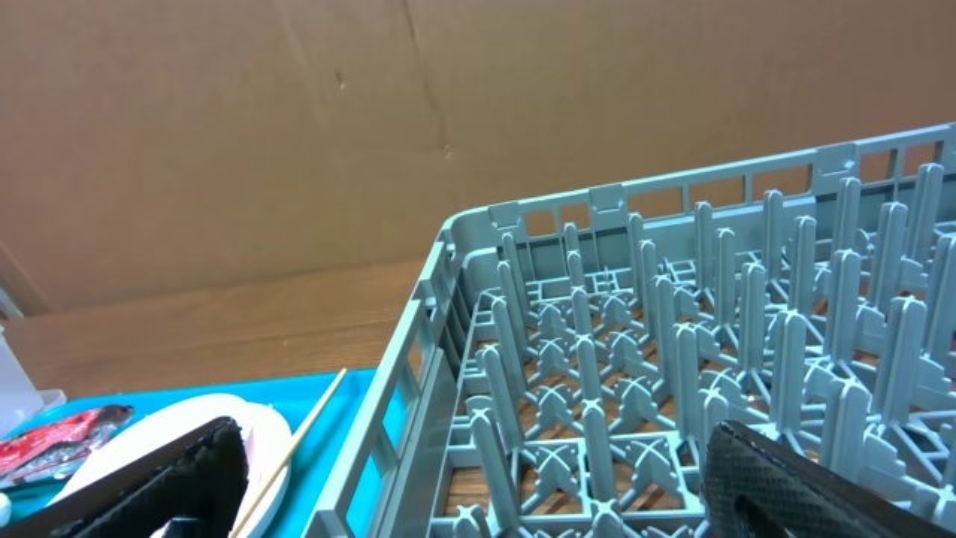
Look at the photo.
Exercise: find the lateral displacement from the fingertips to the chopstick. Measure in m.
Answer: From here, 0.124 metres to the left.
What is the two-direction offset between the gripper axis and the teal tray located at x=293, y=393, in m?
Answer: The alignment correction needed for the teal tray located at x=293, y=393 in the end effector's frame is 0.162 metres to the left and 0.210 metres down.
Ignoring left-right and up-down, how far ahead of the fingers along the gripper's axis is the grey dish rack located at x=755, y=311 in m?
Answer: Roughly 0.194 metres ahead of the tips.
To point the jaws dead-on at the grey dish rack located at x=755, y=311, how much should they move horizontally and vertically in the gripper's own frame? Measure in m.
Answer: The sideways and vertical offset from the gripper's axis to the grey dish rack located at x=755, y=311 is 0.176 metres to the right and 0.080 metres down.
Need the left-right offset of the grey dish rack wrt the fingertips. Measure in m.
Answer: Roughly 0.176 metres to the right for the grey dish rack.
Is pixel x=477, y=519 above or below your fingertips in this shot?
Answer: In the shot, pixel x=477, y=519 is below the fingertips.
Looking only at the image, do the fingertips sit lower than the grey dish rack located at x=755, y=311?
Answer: Yes.
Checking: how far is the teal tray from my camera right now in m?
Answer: 0.431 metres.
